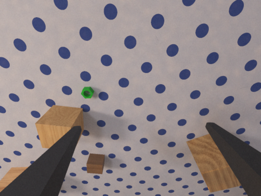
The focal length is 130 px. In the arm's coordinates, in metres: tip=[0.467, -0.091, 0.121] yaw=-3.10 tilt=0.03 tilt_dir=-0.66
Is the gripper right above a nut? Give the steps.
Nut: pixel (85, 94)
Spot straight below the gripper: (138, 79)
Gap right in the image ≈ -0.081 m
Gap up in the image ≈ -0.022 m
Image right, in the arm's axes = (cos(yaw), sin(yaw)) = (cos(-3.10), sin(-3.10)) = (-0.999, -0.042)
Image up, in the arm's axes = (-sin(yaw), cos(yaw)) = (0.042, -0.999)
Move = gap right × image right + gap up × image up = -0.081 × (-0.999, -0.042) + (-0.022) × (0.042, -0.999) = (0.080, 0.025) m
Target = tip + move = (0.467, -0.091) + (0.080, 0.025) = (0.547, -0.066) m
Length of the move = √(0.080² + 0.025²) = 0.084 m
Lined up (within 0.02 m)? 0.084 ≥ 0.02, so no
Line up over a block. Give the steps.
Block: pixel (58, 123)
Spot straight below the gripper: (138, 79)
Gap right in the image ≈ -0.111 m
Gap up in the image ≈ -0.046 m
Image right, in the arm's axes = (cos(yaw), sin(yaw)) = (cos(-3.10), sin(-3.10)) = (-0.999, -0.042)
Image up, in the arm's axes = (-sin(yaw), cos(yaw)) = (0.042, -0.999)
Move = gap right × image right + gap up × image up = -0.111 × (-0.999, -0.042) + (-0.046) × (0.042, -0.999) = (0.109, 0.051) m
Target = tip + move = (0.467, -0.091) + (0.109, 0.051) = (0.576, -0.040) m
Length of the move = √(0.109² + 0.051²) = 0.120 m
Lined up before moving (within 0.02 m)? 0.120 ≥ 0.02, so no
